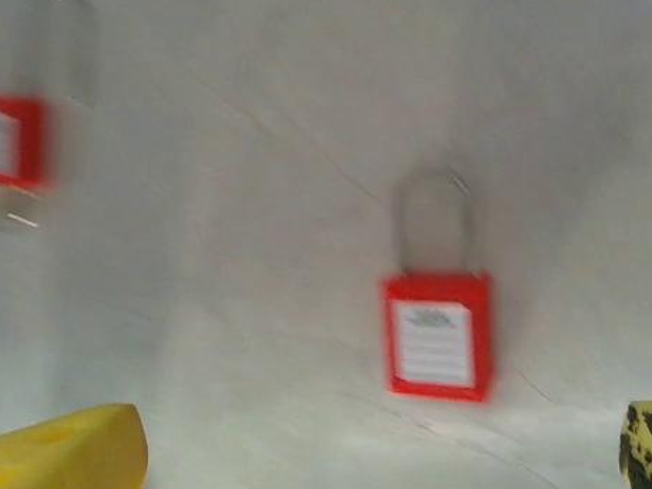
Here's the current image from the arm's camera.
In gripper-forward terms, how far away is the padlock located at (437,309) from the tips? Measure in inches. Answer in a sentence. Counting only the direction the gripper points, the padlock located at (437,309) is ahead of the jaw tips by 3.9 inches.
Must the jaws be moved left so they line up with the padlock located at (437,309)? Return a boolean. False
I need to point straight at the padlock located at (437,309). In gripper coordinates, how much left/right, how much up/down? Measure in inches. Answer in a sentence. The in-plane displacement from the gripper axis to the padlock located at (437,309) amounts to 0.9 inches right and 1.8 inches down.
